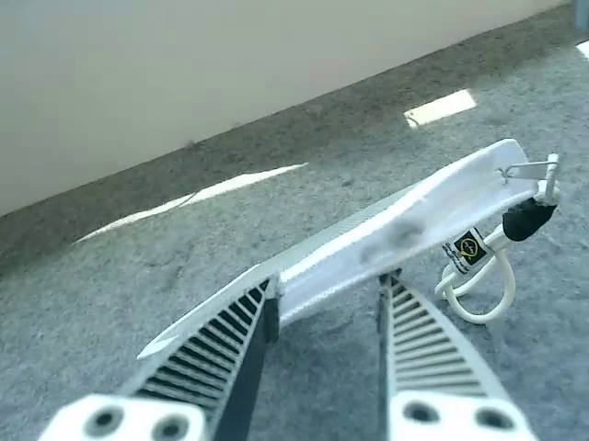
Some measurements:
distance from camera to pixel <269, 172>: 46.6 centimeters.
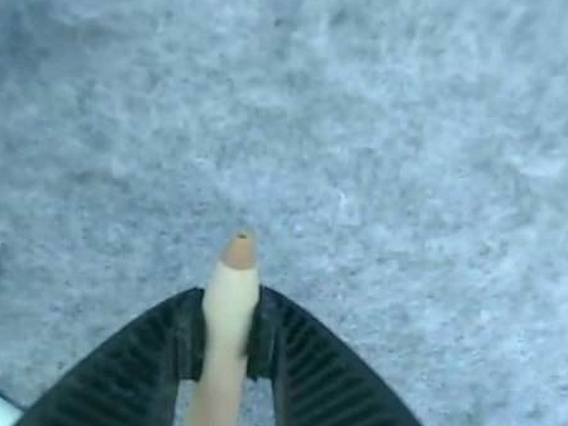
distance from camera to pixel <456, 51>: 13.1 centimeters.
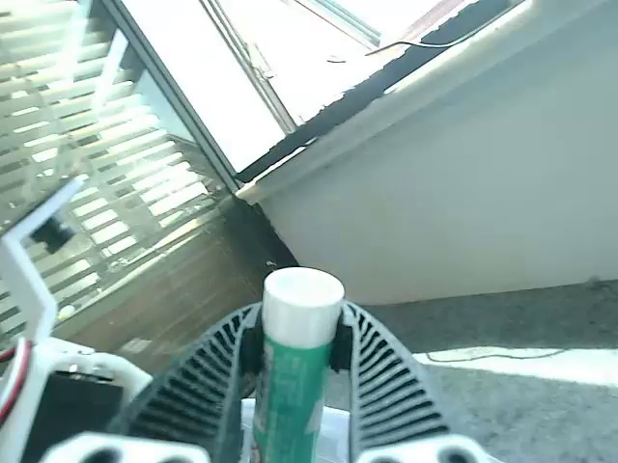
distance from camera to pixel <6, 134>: 62.4 centimeters.
